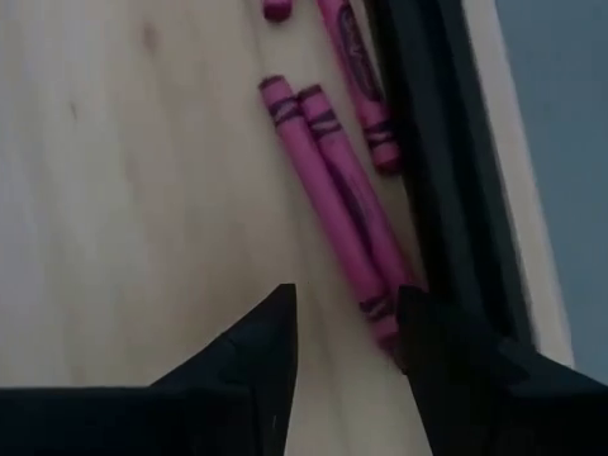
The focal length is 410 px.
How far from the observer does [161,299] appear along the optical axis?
0.399ft

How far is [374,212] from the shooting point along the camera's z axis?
0.389ft

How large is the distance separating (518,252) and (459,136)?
36 millimetres

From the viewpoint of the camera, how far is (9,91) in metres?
0.121

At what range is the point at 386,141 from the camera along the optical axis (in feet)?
0.398

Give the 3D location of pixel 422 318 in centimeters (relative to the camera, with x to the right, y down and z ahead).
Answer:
(2.5, 1.9, 8.6)

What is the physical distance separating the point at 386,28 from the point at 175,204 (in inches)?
3.19

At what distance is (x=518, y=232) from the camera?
11.3cm

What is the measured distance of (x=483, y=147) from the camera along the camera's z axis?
111mm

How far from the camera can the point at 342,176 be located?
11.9 centimetres

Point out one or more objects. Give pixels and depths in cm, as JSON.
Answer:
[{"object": "black frame rail", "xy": [441, 190], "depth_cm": 11.2}, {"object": "maroon crayons", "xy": [342, 186], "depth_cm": 11.9}]

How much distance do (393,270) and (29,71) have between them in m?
0.122

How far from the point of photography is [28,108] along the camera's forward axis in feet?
0.398

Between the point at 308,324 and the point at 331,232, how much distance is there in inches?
1.15

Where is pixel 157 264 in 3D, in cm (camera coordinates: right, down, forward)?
(-4.3, 1.1, 12.2)
